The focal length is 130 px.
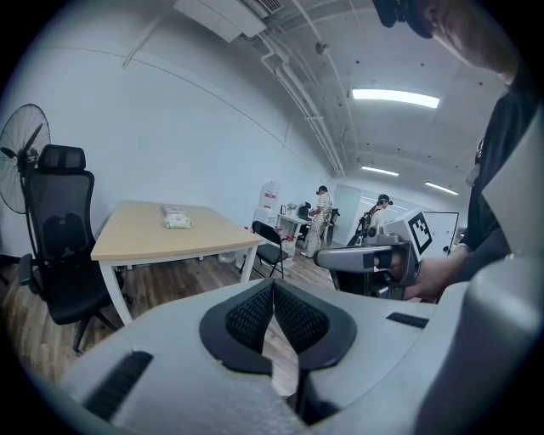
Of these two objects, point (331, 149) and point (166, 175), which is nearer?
point (166, 175)

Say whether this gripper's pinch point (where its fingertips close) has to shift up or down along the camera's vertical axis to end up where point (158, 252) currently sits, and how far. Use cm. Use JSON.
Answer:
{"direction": "down", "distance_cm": 11.3}

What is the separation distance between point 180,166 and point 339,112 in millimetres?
4053

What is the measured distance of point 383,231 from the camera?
18.1 centimetres

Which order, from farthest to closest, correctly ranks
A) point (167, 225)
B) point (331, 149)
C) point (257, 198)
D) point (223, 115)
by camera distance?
point (331, 149)
point (257, 198)
point (223, 115)
point (167, 225)

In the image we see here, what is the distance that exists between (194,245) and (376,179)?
20.889 ft

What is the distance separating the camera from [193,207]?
135.0 cm

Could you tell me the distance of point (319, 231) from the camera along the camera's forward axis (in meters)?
2.89

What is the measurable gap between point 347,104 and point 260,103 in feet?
5.22

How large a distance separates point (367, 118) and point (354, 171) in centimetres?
266.8

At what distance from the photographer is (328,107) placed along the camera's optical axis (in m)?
2.22

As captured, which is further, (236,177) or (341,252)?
(236,177)

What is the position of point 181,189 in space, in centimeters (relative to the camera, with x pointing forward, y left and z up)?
(127.6, 103.6, 28.6)

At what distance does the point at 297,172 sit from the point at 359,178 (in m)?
3.59

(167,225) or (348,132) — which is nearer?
(167,225)

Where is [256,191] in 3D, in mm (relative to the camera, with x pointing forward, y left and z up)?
(2220, 281, 410)

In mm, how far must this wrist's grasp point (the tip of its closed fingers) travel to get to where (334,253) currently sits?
87

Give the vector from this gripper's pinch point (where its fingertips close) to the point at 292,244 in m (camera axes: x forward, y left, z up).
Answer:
(2.018, -0.341, -0.447)

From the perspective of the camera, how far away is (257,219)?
2.29 m

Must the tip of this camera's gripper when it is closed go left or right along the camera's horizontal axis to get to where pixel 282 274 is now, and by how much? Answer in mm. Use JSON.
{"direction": "right", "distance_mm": 133}

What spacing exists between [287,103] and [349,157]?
395.3 cm

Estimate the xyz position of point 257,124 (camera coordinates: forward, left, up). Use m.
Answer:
(1.815, 0.244, 1.462)

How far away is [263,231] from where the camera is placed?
1489mm

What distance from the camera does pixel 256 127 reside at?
5.963ft

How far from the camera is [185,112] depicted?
1026 millimetres

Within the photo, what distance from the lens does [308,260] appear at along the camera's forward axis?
2.63 meters

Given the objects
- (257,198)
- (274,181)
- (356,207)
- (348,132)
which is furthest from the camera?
(356,207)
